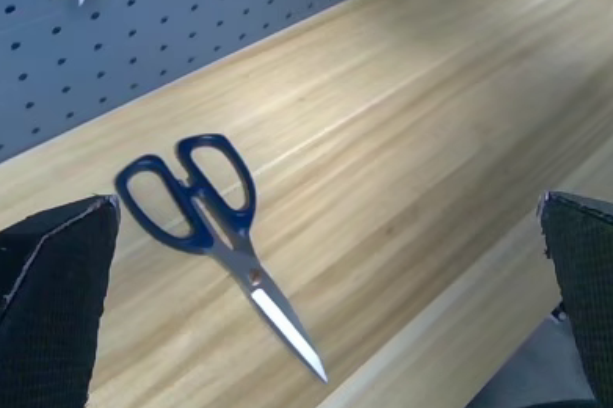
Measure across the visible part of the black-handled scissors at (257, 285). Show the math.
Actual size ≈ 15.1 cm
Edge pixels: (182, 180), (325, 381)
Size in pixels = √((325 − 182)² + (381 − 180)²) = 247 px
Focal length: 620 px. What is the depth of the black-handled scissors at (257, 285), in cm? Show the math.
Depth = focal length × actual size / size in pixels = 620 × 15.1 / 247 = 37.9 cm
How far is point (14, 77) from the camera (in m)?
0.351
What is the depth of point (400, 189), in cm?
42.0
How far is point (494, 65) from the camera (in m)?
0.511
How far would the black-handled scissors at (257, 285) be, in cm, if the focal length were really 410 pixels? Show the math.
Depth = focal length × actual size / size in pixels = 410 × 15.1 / 247 = 25.1 cm
